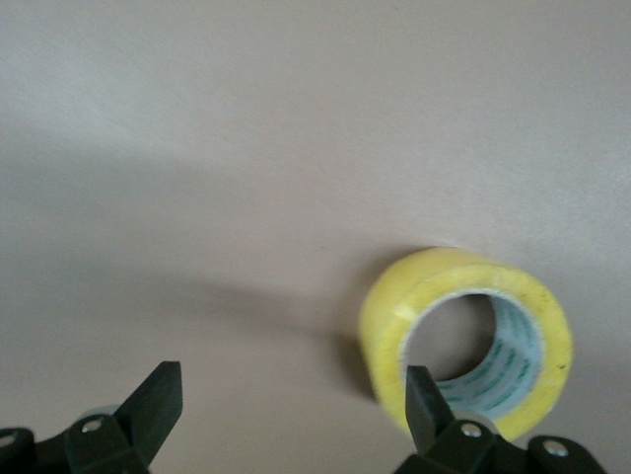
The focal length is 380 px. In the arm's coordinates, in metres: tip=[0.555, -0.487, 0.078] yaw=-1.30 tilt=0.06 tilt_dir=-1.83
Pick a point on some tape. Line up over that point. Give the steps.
Tape: at (514, 387)
Where the gripper would land: (296, 323)
Gap right in the image ~ 0.124 m
Gap up in the image ~ -0.029 m
Image right, in the arm's axes = (cos(yaw), sin(yaw)) = (cos(-1.30), sin(-1.30)) = (0.267, -0.964)
Image up, in the arm's axes = (-sin(yaw), cos(yaw)) = (0.964, 0.267)
Move = gap right * image right + gap up * image up = 0.124 * (0.267, -0.964) + (-0.029) * (0.964, 0.267) = (0.005, -0.127) m
New position = tip + move = (0.555, -0.487) + (0.005, -0.127) = (0.560, -0.614) m
Distance to move = sqrt(0.005**2 + (-0.127)**2) = 0.127 m
Already lined up (within 0.02 m)? 0.127 >= 0.02, so no
